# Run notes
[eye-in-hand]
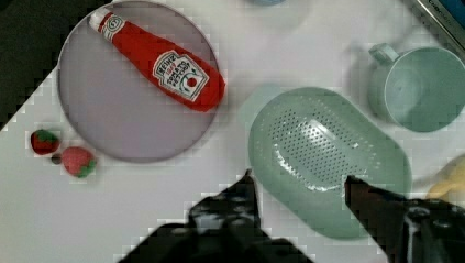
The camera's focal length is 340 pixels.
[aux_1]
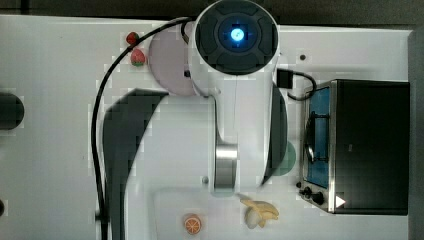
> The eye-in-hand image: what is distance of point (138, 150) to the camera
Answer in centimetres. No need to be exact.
Close to 54 centimeters.
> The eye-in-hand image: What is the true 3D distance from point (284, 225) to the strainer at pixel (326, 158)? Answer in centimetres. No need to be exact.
13 centimeters
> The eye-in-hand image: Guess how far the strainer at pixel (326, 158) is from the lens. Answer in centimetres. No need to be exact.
Its depth is about 52 centimeters.
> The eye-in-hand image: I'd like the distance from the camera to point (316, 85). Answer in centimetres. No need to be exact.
Roughly 55 centimeters from the viewpoint.
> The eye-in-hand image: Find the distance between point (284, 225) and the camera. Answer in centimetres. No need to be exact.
54 centimeters from the camera.
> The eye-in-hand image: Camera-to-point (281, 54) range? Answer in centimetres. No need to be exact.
56 centimeters from the camera.
